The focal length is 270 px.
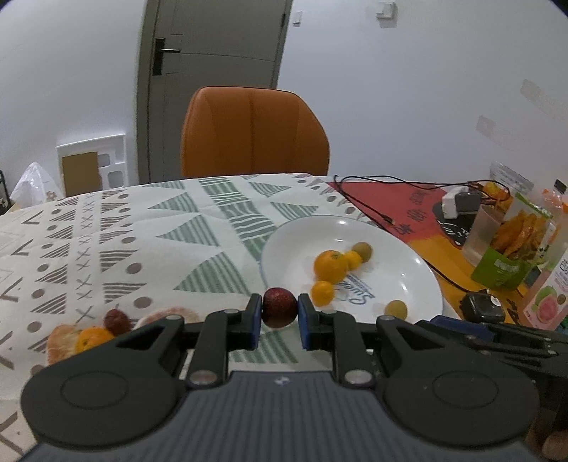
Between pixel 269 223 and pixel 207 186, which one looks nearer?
pixel 269 223

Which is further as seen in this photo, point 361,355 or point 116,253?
point 116,253

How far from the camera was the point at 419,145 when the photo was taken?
2.628 feet

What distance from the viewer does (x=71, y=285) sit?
0.214 meters

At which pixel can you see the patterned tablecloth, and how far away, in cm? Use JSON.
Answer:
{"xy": [107, 242], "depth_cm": 27.2}

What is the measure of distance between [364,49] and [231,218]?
1.037 meters

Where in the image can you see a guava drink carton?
[549,295]

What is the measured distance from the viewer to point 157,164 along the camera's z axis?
148.0cm

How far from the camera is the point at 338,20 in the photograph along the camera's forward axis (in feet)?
3.098

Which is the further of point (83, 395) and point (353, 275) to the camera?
point (353, 275)

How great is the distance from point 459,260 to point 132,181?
1.682m

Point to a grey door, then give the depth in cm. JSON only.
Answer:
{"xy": [213, 71], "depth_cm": 131.5}

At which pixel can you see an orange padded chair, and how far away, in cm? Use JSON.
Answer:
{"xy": [254, 133], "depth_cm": 74.2}

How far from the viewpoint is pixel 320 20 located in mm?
1047

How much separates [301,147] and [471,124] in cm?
56.0

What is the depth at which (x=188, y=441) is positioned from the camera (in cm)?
3.7

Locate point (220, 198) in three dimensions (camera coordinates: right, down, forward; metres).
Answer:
(-0.096, -0.062, 0.408)

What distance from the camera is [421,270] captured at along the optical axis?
0.951 feet

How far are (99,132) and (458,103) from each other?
1.732 metres

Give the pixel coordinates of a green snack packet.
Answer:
(511, 245)

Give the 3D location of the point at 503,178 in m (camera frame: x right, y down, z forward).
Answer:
(0.597, -0.159, 0.506)

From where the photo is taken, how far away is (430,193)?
0.653 metres
